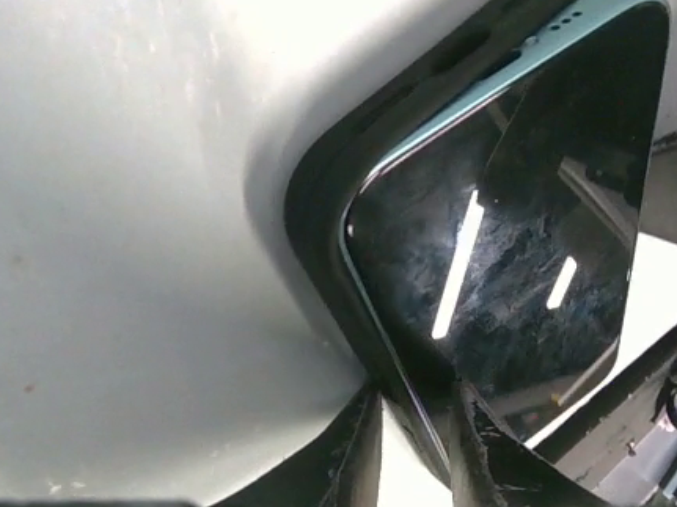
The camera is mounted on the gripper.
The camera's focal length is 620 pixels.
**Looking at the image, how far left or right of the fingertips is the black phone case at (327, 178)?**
1.2 centimetres to the left, roughly.

